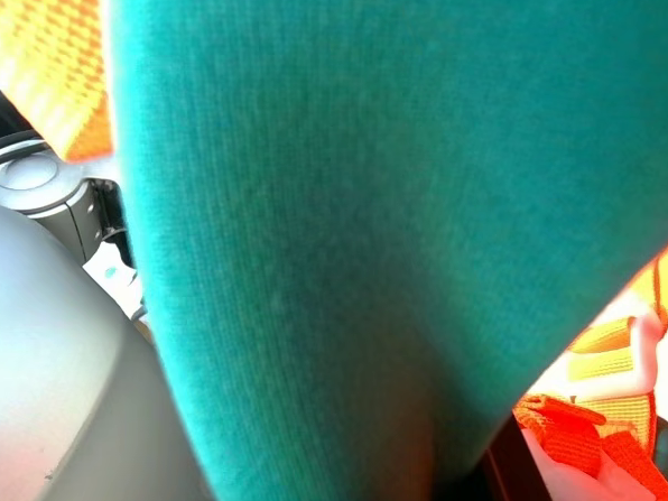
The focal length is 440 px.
From the lens, point x=197, y=101 is about 4.5 cm away.
Point x=260, y=100 is at a depth of 4.6 cm.
In camera coordinates, point x=210, y=430 has a depth of 5.2 cm.
Going straight from point x=210, y=430 to point x=512, y=303 covers 4.1 cm.
